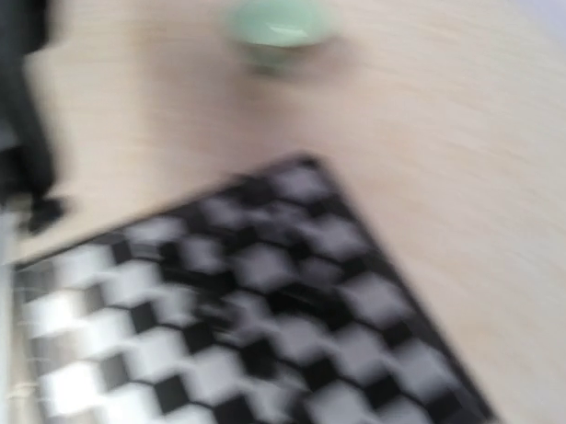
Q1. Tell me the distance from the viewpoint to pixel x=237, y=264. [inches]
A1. 14.1 in

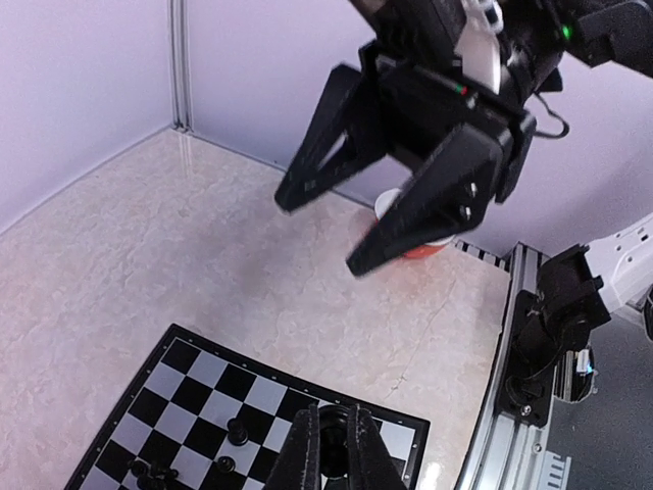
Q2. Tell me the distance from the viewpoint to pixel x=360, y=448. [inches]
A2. 2.8 in

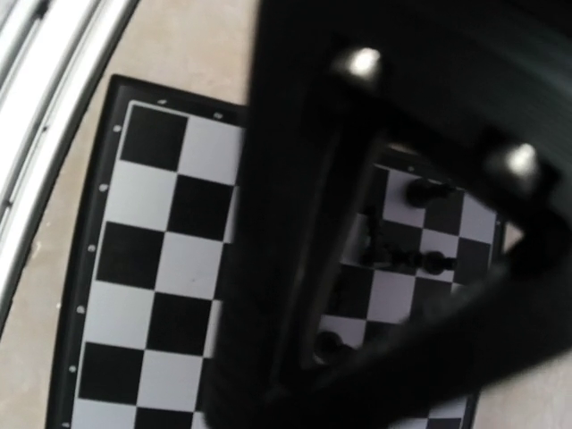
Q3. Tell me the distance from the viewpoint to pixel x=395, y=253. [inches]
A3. 11.1 in

